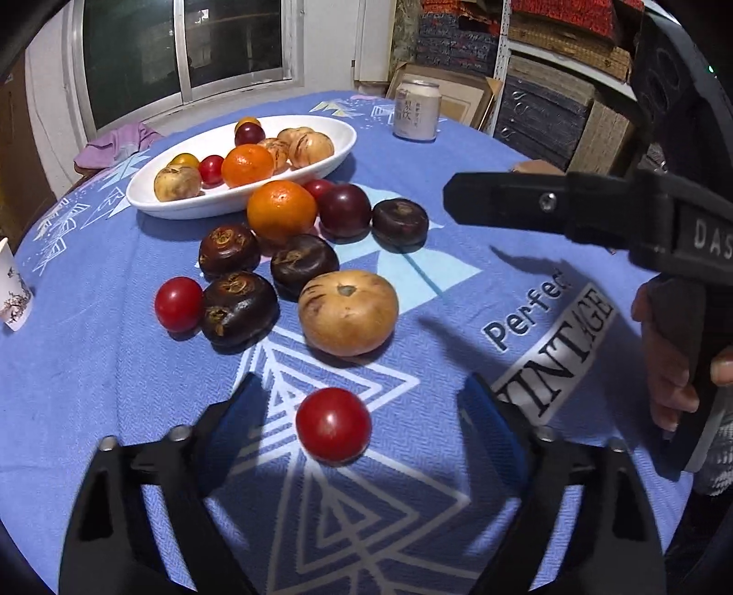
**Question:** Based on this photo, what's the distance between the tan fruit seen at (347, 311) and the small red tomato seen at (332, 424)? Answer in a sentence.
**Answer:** A straight line from the tan fruit seen at (347, 311) to the small red tomato seen at (332, 424) would be 4.6cm long.

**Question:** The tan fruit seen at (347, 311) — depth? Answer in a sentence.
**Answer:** The scene depth at the tan fruit seen at (347, 311) is 11.6cm.

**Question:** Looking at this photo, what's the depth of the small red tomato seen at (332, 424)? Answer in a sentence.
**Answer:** The z-distance from the camera to the small red tomato seen at (332, 424) is 9.2cm.

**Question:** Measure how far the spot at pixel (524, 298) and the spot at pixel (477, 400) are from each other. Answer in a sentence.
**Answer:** The distance separating the spot at pixel (524, 298) and the spot at pixel (477, 400) is roughly 10.1cm.

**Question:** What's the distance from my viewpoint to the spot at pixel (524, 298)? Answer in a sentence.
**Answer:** The scene depth at the spot at pixel (524, 298) is 16.4cm.

